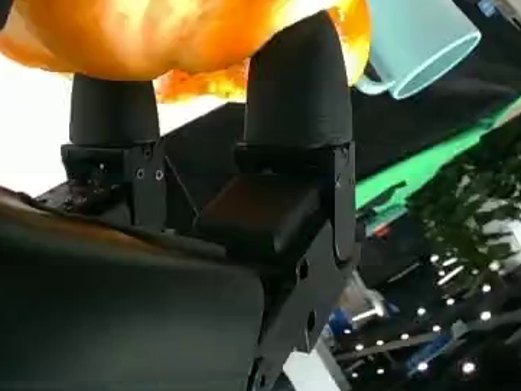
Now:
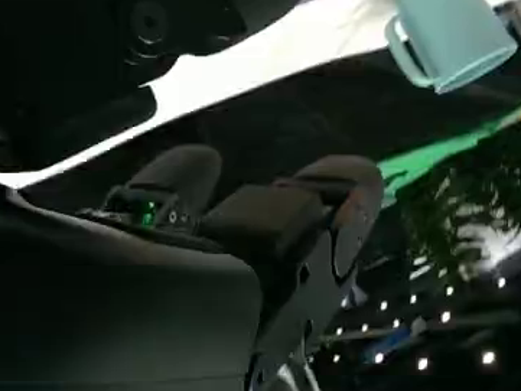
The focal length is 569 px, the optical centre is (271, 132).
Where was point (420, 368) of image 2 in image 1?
[466, 372]
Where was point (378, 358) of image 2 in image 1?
[422, 367]
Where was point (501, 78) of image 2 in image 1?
[493, 68]
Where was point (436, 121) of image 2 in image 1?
[430, 124]
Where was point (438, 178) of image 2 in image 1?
[454, 177]
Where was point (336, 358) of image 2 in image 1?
[381, 371]
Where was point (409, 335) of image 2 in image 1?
[450, 339]
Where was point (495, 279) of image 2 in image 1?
out of view
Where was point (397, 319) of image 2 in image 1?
[436, 325]
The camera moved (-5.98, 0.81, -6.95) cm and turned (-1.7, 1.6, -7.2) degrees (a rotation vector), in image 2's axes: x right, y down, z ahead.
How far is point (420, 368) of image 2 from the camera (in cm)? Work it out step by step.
Same point in image 1: (466, 372)
Lens distortion: small
Corrected for the turn = (466, 372) rotated by (1.7, -1.6, 7.2) degrees = (416, 371)
Parallax in x = 416 − 420 = -4 px, too small to triangulate
Depth by eye ≈ 497.0 cm
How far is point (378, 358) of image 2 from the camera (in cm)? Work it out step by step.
Same point in image 1: (422, 367)
Lens distortion: small
Corrected for the turn = (422, 367) rotated by (1.7, -1.6, 7.2) degrees = (375, 362)
Parallax in y = 362 − 358 = 4 px, too small to triangulate
Depth by eye ≈ 514.6 cm
